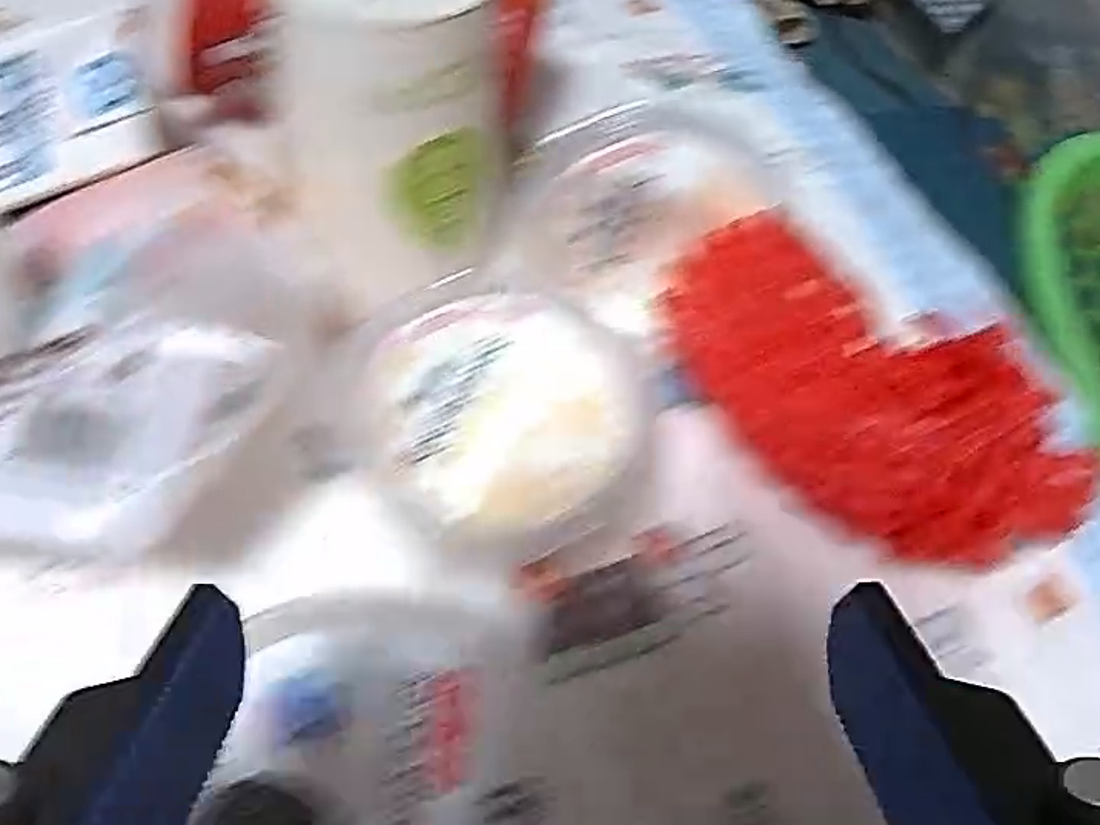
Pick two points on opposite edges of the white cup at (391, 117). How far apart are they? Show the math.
Physical size ≈ 5.3 cm
Opposite edges: (278, 121), (501, 115)
Size in pixels = √((501 - 278)² + (121 - 115)²) = 223 px
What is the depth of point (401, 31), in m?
0.194
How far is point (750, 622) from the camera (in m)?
0.202
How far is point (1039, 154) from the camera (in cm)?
80.1
